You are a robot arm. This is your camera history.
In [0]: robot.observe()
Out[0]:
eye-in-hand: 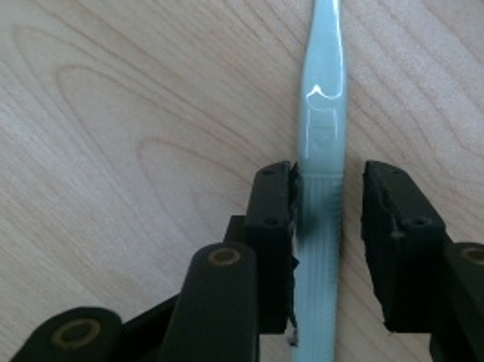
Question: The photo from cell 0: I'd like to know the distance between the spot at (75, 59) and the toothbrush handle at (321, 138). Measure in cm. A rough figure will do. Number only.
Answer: 7

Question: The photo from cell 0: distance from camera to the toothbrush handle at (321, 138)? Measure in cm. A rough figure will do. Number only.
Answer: 10

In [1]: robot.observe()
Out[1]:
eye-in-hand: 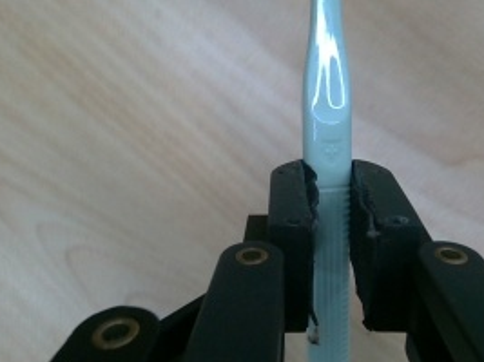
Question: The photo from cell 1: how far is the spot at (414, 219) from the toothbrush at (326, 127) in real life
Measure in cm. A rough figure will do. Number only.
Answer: 3

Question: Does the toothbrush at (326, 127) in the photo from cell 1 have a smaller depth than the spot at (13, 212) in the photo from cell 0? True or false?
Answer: True

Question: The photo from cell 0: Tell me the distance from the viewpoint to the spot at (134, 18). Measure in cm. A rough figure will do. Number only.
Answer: 11

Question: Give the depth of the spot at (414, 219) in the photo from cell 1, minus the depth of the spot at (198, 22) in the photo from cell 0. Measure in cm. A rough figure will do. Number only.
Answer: -3

